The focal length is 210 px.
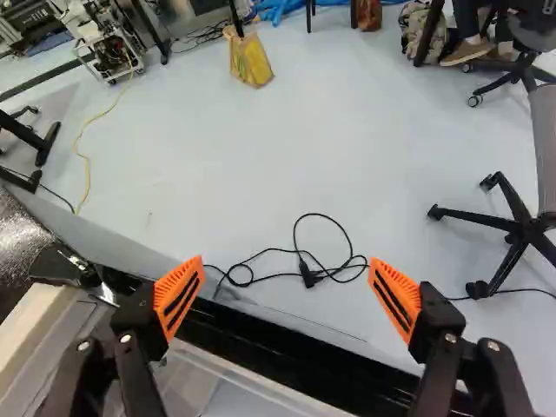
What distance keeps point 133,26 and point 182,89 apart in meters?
1.214

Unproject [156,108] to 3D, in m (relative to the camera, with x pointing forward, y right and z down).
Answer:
(1.866, -1.175, -0.989)

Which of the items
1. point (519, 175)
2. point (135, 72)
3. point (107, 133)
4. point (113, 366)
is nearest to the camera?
point (113, 366)

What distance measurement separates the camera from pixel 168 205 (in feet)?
4.344

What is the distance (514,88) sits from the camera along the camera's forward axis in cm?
137.1

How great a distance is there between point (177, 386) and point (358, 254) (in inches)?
34.46

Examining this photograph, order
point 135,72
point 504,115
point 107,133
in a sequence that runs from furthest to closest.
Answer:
point 135,72 > point 107,133 > point 504,115

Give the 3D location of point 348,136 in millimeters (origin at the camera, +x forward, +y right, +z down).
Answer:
(1354, 406, -524)

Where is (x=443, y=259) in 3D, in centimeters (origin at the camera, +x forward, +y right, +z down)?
(94.1, 71.6, 19.2)

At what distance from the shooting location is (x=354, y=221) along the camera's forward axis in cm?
108.1

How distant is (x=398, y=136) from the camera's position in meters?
1.301

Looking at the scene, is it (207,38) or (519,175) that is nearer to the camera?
(519,175)

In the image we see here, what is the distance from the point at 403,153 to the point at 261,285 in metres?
1.110

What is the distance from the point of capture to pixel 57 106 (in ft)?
7.359

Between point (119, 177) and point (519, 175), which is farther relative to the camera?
point (119, 177)

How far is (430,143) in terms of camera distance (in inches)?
48.88

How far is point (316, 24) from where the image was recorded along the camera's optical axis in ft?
7.047

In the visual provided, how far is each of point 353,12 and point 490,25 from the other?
1134 mm

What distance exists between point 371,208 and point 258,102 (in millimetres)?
1234

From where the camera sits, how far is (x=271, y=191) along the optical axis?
48.93 inches

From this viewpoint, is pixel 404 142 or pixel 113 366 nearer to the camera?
pixel 113 366

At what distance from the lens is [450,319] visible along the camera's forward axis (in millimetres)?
114

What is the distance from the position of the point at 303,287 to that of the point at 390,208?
0.611m
